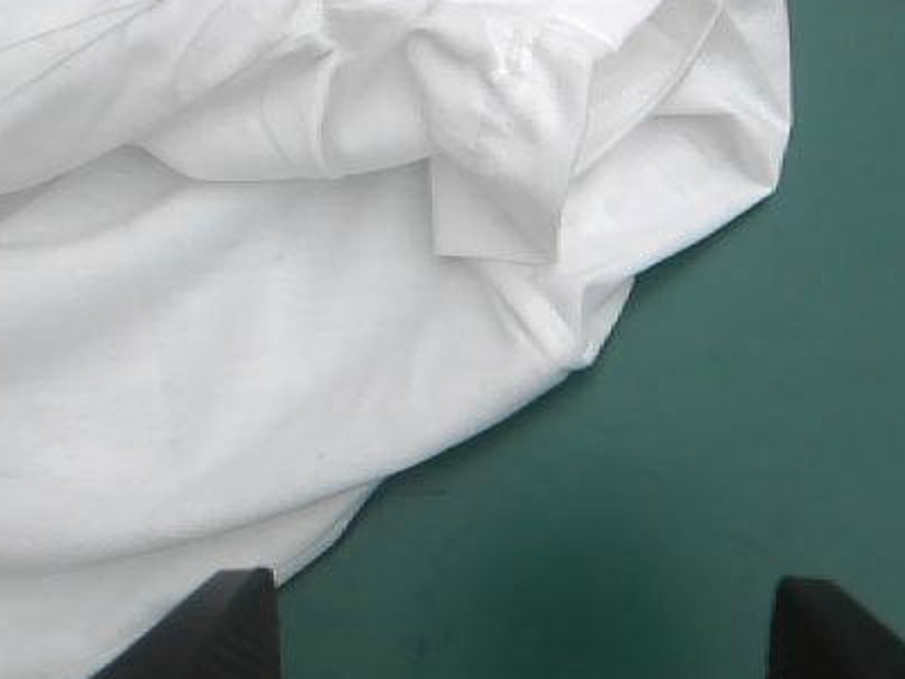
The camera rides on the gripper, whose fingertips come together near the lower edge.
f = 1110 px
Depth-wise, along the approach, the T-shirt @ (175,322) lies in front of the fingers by 0.18 meters.
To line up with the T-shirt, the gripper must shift left.
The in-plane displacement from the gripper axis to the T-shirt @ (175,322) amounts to 0.09 meters to the left and 0.02 meters down.
